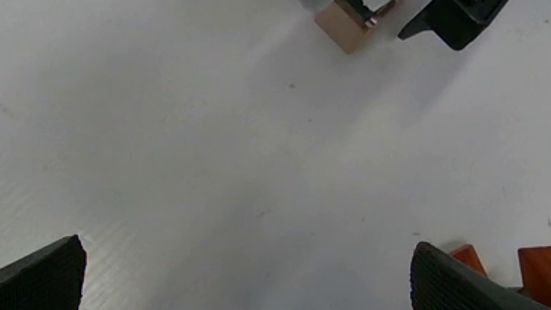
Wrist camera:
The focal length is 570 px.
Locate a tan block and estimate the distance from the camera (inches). column 348, row 26, 12.7 inches
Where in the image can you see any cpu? I don't see the cpu anywhere in the frame.
